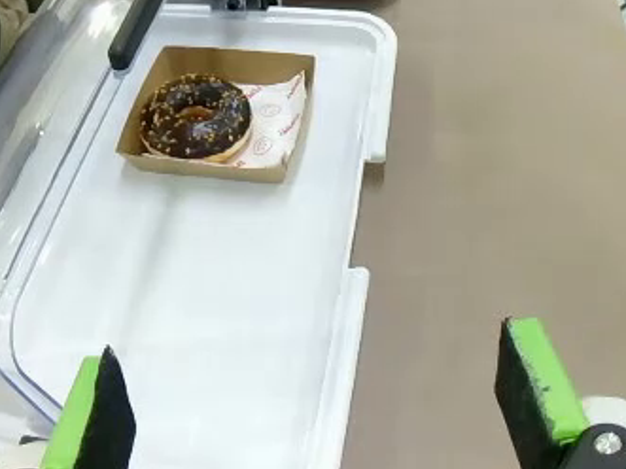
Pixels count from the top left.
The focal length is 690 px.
**How wide is the chocolate donut, so I know how far to open the claw?**
9.2 cm

**What depth does the camera see the chocolate donut at?**
55.8 cm

